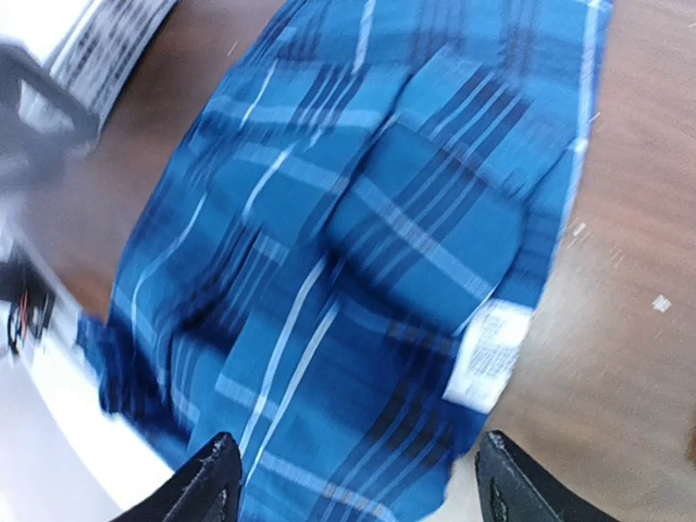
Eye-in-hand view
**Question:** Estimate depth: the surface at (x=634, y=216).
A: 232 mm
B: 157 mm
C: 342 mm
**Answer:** B

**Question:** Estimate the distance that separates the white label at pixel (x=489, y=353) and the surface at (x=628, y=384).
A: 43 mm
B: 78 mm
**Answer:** B

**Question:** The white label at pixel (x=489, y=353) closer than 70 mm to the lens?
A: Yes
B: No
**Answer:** B

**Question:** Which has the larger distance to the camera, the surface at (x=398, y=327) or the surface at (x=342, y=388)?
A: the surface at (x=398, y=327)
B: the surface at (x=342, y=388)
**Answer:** A

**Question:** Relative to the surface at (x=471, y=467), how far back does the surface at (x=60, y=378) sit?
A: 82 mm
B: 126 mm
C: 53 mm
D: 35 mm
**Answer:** B

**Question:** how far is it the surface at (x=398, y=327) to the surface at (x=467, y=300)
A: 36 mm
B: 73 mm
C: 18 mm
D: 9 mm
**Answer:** A

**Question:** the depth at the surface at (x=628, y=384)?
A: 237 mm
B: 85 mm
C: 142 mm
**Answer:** C

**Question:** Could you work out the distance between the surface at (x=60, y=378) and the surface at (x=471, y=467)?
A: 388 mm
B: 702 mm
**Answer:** A

